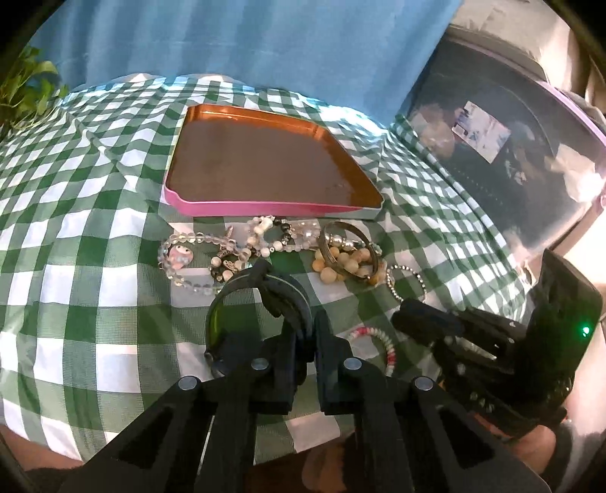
If you stretched a string from point (287, 117) straight to point (409, 360), how long would it be, in metres?
0.409 metres
What's the depth of point (409, 360) in this frame, in metres?
0.171 metres
Distance of point (116, 326) relative to point (235, 267), in metres?
0.098 metres
What distance is point (116, 326) from the camera at, in metres?
0.108 metres
depth check: point (317, 340) vs point (287, 117), which is farther
point (287, 117)
